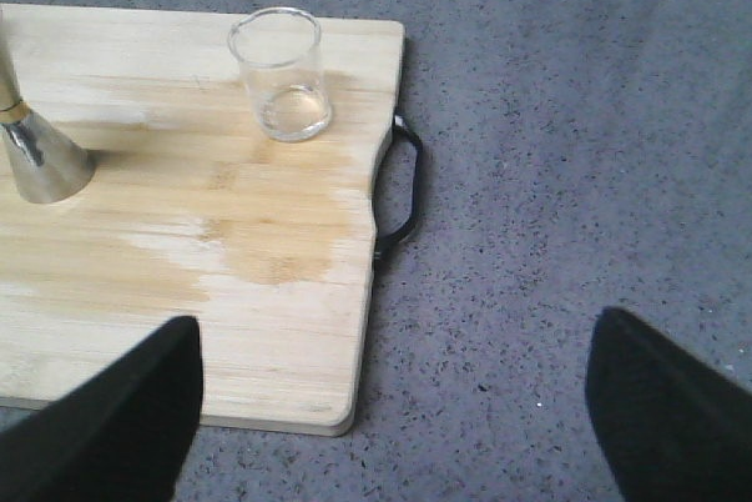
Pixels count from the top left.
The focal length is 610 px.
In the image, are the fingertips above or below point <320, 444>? Above
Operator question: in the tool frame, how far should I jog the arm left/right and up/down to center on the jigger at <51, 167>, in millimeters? Left by 183 mm, down by 32 mm
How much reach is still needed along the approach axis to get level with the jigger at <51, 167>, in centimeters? 21.1 cm
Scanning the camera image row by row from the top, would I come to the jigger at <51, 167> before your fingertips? Yes
